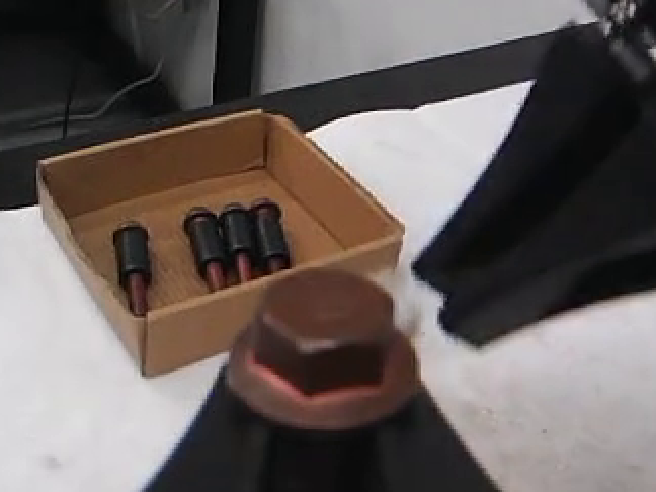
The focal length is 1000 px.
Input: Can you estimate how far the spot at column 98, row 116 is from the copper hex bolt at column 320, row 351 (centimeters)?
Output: Somewhere around 194.7 centimetres.
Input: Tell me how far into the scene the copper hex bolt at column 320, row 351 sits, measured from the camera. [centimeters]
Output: I'd estimate 9.5 centimetres.
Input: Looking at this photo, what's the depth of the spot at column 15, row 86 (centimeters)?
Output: Estimated at 203.3 centimetres.
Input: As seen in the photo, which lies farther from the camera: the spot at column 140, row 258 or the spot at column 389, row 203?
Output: That's the spot at column 389, row 203.
